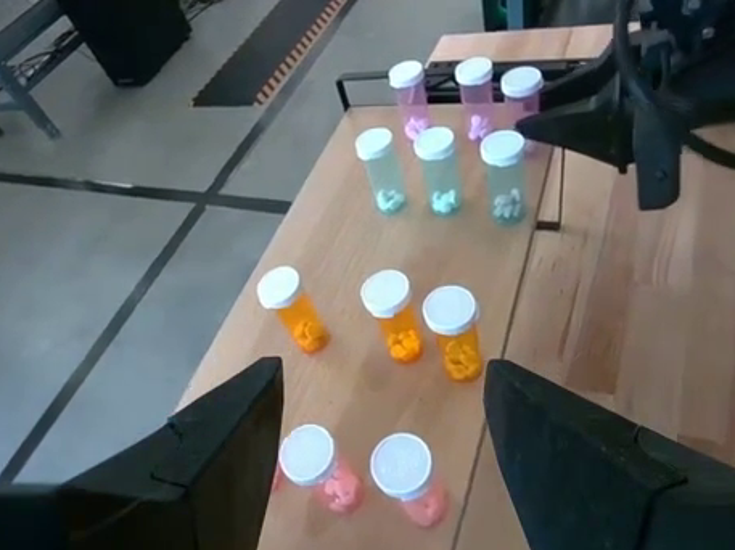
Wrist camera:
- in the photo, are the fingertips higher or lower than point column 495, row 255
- The fingertips are lower in the photo.
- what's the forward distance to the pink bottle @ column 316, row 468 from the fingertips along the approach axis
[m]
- About 0.096m along the axis.
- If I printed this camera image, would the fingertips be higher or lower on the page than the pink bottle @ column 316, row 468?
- In the camera image, the fingertips appear higher than the pink bottle @ column 316, row 468.
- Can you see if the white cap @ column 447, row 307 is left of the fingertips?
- No
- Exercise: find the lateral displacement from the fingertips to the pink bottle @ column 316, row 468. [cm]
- Approximately 2.4cm to the left.
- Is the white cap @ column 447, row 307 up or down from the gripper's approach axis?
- Shift down.
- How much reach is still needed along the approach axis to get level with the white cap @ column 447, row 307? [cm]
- 14.8cm.
